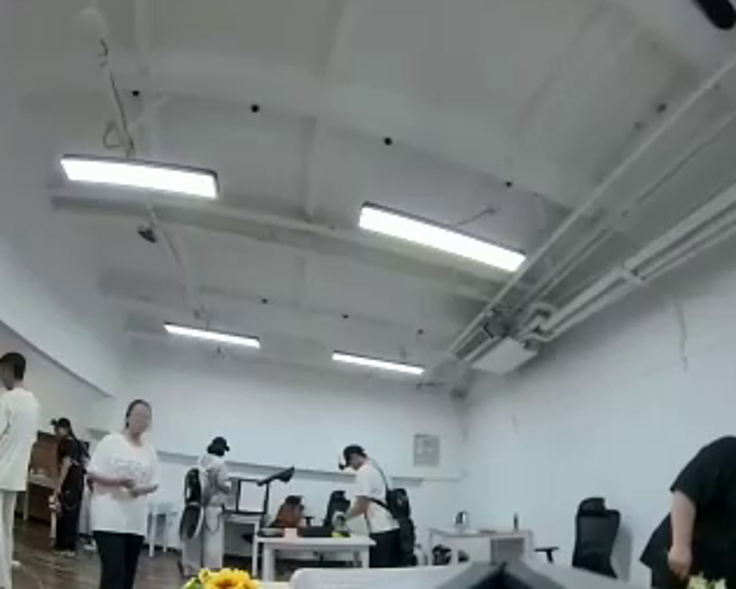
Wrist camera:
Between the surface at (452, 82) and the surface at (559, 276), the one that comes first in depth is the surface at (452, 82).
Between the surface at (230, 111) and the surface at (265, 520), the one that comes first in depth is the surface at (230, 111).
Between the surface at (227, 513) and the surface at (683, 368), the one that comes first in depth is the surface at (683, 368).
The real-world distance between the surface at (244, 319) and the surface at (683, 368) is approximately 5.3 meters.
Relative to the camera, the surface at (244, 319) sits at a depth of 5.3 meters.
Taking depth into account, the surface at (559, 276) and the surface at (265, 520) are 4.4 meters apart.
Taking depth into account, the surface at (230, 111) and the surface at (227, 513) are 4.3 meters apart.
